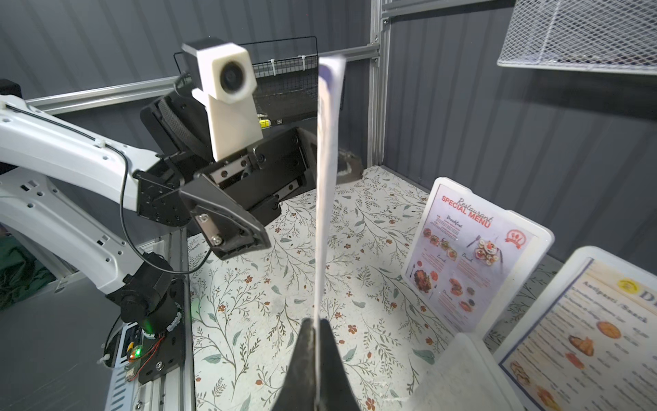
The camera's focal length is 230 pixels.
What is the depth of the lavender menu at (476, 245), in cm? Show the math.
Actual size ~ 21.1 cm
Edge pixels: (439, 318), (497, 205)
Size in pixels = sqrt((497 - 439)**2 + (318 - 205)**2) = 127 px
Depth = focal length * actual size / size in pixels = 230 * 21.1 / 127 = 38.2 cm
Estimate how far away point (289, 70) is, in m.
0.62
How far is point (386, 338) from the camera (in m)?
0.40
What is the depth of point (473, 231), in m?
0.34
